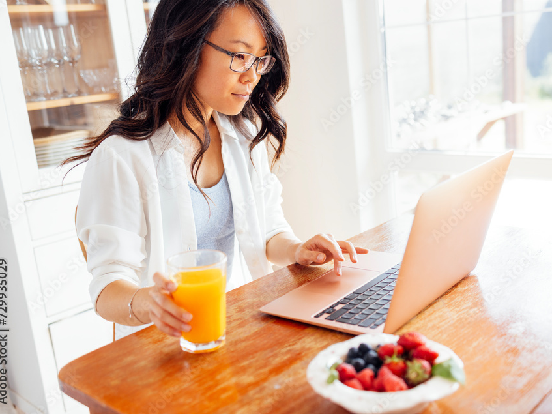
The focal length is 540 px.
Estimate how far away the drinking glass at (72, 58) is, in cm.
211.7
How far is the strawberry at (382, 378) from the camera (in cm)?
60.1
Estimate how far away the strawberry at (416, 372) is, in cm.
60.6
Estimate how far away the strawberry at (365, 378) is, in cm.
60.6
